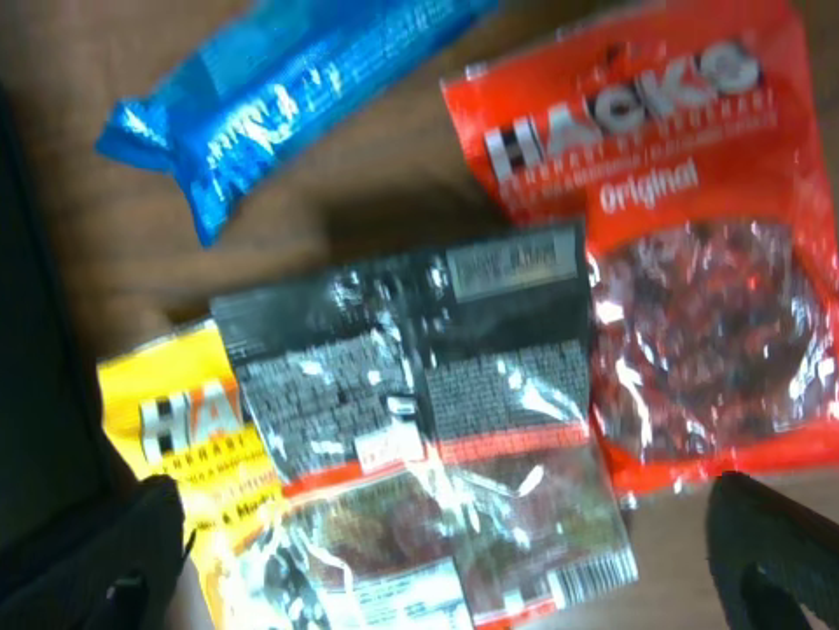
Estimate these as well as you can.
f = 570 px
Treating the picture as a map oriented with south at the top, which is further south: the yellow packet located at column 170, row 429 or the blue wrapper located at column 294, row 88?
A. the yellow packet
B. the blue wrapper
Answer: B
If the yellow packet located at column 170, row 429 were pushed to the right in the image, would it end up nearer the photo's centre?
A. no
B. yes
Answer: B
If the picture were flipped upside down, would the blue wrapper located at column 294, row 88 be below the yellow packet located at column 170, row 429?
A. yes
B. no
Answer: A
